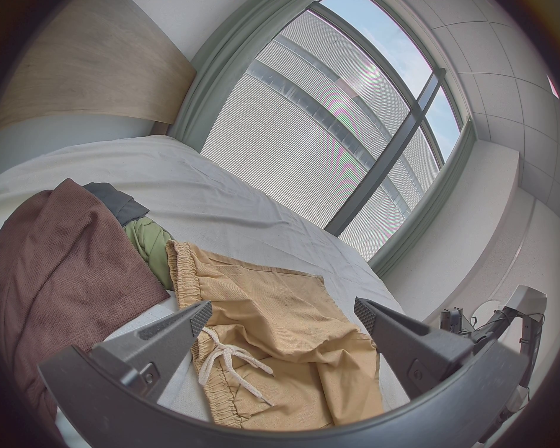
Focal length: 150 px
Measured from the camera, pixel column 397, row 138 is 1.064 m away.
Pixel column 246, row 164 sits 1.037 m from the camera.
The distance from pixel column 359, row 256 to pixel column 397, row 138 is 1.166 m.
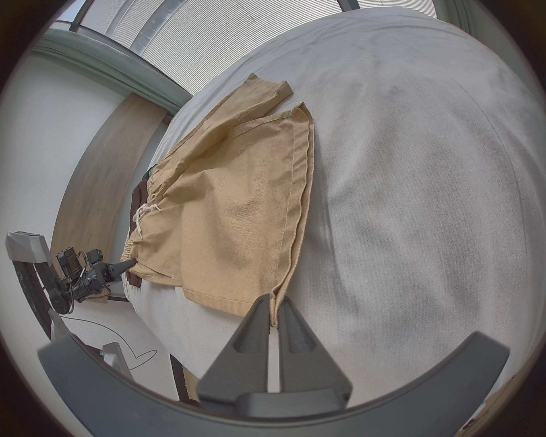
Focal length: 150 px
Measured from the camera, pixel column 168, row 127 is 0.902 m away.
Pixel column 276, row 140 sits 0.172 m from the camera.
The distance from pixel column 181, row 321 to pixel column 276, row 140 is 0.318 m.
